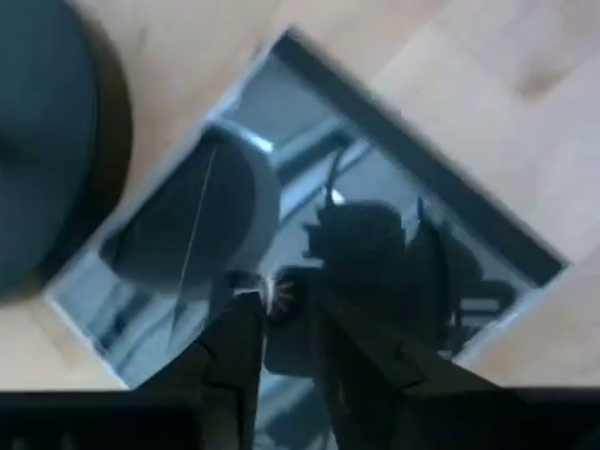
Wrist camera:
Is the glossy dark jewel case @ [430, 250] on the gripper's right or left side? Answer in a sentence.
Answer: Aligning the TCP with the glossy dark jewel case @ [430, 250] requires a shift to the right.
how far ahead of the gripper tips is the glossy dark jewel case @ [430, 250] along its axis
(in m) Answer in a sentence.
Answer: Looking down the gripper's axis, the fingertips are behind the glossy dark jewel case @ [430, 250] by 0.028 m.
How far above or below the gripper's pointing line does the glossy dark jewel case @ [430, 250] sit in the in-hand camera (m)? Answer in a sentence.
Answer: In the gripper frame, the vertical correction needed to align with the glossy dark jewel case @ [430, 250] is 0.003 m up.
